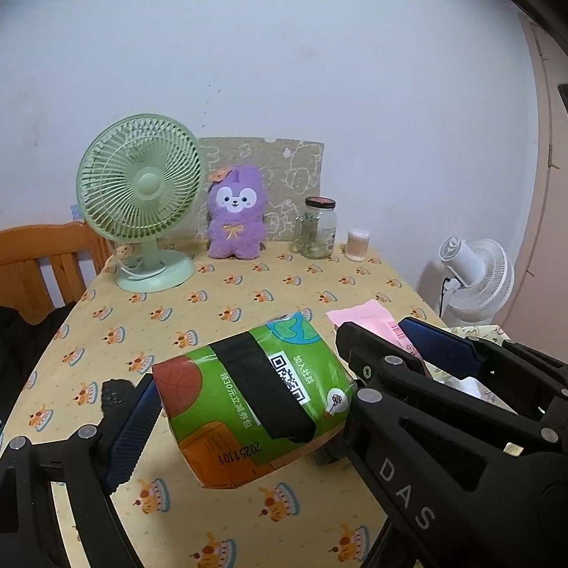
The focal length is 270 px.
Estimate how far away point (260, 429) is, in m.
0.09
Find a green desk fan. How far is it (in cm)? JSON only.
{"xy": [140, 174], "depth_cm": 34.4}
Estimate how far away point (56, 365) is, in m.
0.32
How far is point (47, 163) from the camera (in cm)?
51.0
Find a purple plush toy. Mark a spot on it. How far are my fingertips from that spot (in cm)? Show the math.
Where the fingertips would meet: at (251, 376), depth ≈ 13.1 cm
Purple plush toy: at (237, 200), depth ≈ 57.8 cm
Ahead = object depth - fingertip depth = 57.8 - 13.1 = 44.7 cm
Right of the fingertips ≈ -3.1 cm
Down from the fingertips ≈ -27.4 cm
Total distance = sqrt(ahead^2 + right^2 + down^2) = sqrt(44.7^2 + (-3.1)^2 + (-27.4)^2) = 52.5 cm
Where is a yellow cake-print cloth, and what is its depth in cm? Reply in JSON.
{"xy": [305, 515], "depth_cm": 18.5}
